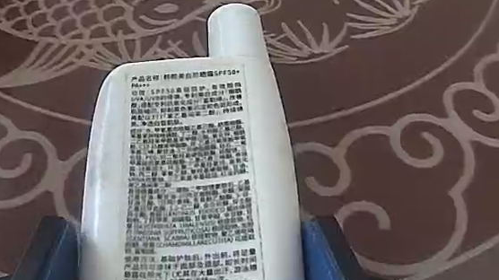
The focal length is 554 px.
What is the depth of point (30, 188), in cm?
14.5
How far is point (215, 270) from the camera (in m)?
0.11
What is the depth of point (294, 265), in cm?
10.8
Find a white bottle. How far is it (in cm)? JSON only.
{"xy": [194, 228], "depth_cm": 11.4}
